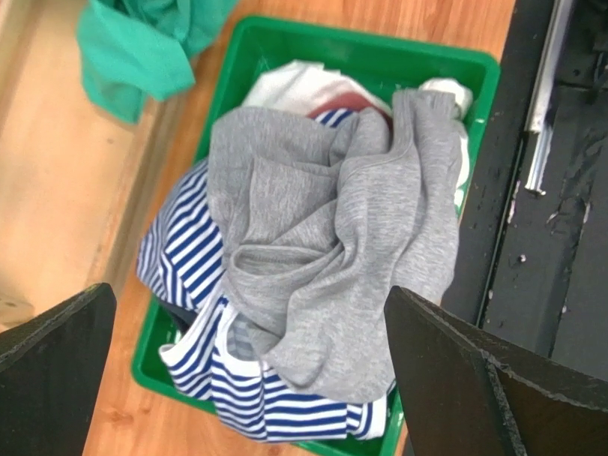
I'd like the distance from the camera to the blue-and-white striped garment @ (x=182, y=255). 0.373 meters
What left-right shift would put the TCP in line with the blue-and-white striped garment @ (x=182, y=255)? left 0.054 meters
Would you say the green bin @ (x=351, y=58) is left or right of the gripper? right
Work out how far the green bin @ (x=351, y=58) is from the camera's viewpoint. 0.475 meters
